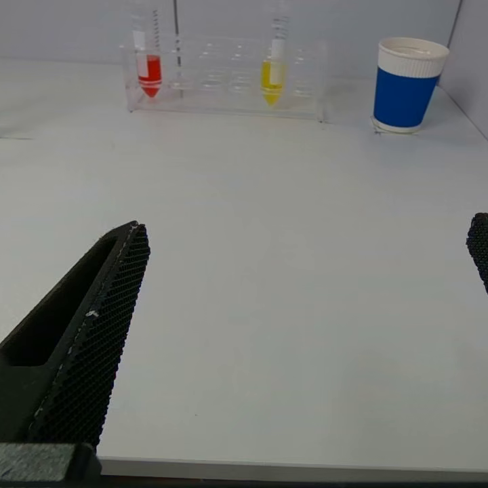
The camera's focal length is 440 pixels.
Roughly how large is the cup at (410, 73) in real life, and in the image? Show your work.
True size ~ 11.2 cm
Edges: (403, 133), (415, 38)
Size in pixels = sqrt((415 - 403)**2 + (133 - 38)**2) = 96 px
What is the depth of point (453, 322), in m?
0.29
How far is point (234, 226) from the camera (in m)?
0.36
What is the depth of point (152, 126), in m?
0.50
